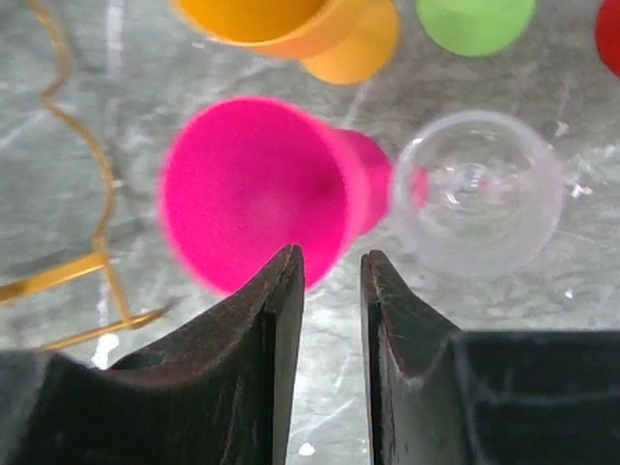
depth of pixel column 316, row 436 around 41.2cm
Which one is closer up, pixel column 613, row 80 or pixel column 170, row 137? pixel column 613, row 80
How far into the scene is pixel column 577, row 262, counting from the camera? around 34.5cm
